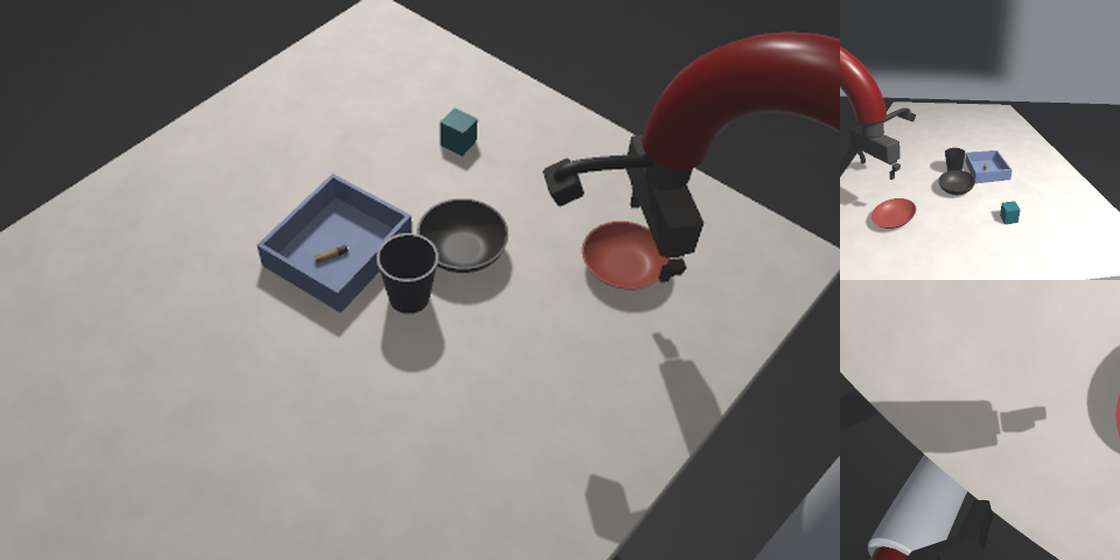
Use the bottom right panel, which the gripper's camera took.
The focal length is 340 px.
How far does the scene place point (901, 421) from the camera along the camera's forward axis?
0.31 m

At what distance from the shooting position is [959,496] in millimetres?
499

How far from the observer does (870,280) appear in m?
0.25

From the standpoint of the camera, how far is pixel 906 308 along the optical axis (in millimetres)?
253

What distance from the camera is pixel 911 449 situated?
1.50 metres

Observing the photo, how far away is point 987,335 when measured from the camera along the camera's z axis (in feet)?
0.80

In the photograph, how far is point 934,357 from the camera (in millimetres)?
266

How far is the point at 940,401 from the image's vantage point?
28.5 centimetres

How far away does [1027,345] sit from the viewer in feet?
0.78
